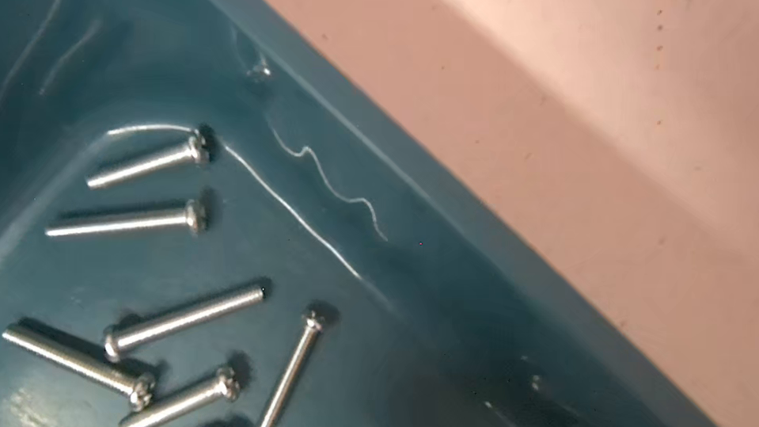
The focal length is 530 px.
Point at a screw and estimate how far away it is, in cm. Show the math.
Position in the image: (134, 385)
Endpoints: (16, 324), (150, 396)
Span in pixels = √((150 - 16)² + (396 - 324)²) = 152 px
Physical span ≈ 4.2 cm
Distance from the camera = focal length · physical span / span in pixels = 530 · 4.2 / 152 = 14.6 cm
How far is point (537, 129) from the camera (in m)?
0.145
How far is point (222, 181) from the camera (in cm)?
14.5
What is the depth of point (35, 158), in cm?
14.6
